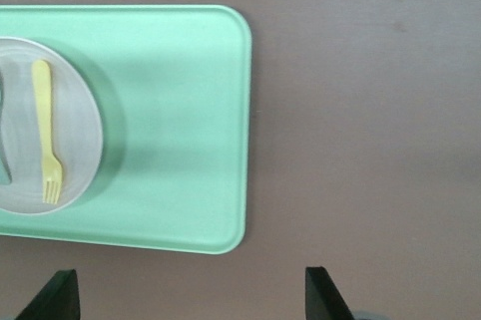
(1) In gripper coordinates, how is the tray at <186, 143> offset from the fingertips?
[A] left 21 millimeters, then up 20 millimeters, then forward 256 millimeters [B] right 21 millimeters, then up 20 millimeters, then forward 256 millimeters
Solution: [A]
